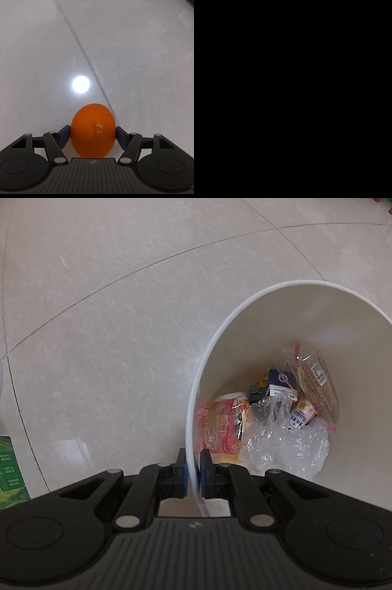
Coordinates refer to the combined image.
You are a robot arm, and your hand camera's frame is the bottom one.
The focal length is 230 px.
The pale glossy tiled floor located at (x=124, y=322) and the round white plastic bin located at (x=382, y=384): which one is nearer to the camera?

round white plastic bin

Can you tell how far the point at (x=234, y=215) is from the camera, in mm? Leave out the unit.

491

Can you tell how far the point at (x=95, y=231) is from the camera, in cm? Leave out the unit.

46.9

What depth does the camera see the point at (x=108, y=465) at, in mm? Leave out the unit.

372

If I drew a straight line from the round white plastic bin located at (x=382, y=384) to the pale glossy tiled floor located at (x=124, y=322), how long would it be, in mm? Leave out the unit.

418

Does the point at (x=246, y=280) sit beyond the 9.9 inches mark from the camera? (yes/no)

yes

